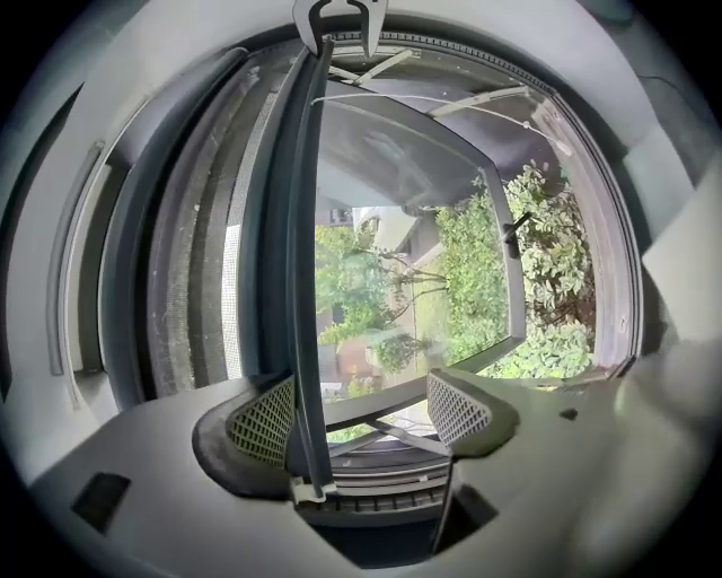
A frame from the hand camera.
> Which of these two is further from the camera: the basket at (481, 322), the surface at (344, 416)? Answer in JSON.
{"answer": null}
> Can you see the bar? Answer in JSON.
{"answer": true}
